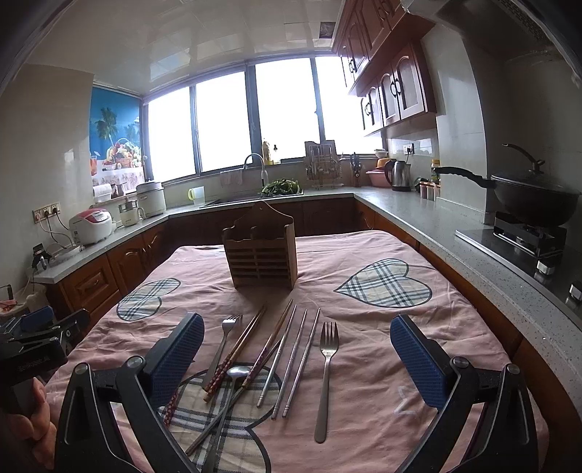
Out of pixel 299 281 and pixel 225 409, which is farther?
pixel 299 281

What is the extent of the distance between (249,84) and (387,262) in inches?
90.14

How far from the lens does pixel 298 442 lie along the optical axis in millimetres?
169

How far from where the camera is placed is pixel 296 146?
2066 millimetres

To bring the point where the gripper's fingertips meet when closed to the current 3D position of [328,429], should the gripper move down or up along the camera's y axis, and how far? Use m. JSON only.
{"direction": "down", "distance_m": 0.155}

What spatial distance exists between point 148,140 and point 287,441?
115.32 inches

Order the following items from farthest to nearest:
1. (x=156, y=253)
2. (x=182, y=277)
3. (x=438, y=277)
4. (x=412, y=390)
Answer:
1. (x=156, y=253)
2. (x=182, y=277)
3. (x=438, y=277)
4. (x=412, y=390)

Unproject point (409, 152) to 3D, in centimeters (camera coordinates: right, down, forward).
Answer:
(92.8, -79.3, 153.4)

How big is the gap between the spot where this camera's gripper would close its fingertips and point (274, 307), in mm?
301

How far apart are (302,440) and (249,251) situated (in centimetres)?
37.0

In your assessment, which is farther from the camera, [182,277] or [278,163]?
[278,163]

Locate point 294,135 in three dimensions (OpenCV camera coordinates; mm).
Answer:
(-11, -1137, 2040)

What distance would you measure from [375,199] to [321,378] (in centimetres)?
106.8

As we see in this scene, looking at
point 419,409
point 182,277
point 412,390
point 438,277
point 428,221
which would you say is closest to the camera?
point 419,409

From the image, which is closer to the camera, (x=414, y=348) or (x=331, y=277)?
(x=414, y=348)

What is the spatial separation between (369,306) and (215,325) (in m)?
0.283

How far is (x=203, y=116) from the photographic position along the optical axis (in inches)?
77.77

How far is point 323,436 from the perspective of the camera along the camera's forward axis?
0.172 metres

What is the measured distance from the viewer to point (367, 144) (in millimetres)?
2010

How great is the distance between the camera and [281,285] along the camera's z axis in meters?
0.484

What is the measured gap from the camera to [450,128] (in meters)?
0.687

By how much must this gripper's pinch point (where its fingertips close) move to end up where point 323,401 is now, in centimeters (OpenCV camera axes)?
(3.1, 14.2, 8.9)

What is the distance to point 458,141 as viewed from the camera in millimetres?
659

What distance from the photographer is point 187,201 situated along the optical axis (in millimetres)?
2079

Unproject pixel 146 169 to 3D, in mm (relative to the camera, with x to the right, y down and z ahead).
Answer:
(-1760, -943, 2095)

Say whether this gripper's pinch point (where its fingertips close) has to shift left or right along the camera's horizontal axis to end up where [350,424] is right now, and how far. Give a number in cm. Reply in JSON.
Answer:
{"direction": "right", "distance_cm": 5.7}

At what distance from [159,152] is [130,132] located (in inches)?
18.64
